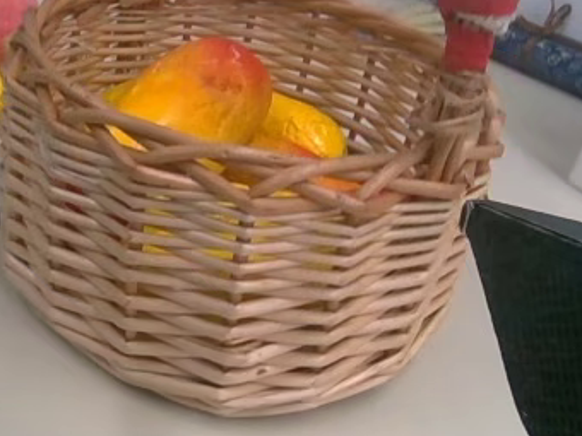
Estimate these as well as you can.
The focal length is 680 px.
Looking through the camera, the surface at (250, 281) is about 206 millimeters away.
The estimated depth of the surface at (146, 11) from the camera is 328 millimeters.
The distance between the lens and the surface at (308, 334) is 222 millimeters.
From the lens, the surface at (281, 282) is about 208 millimeters away.
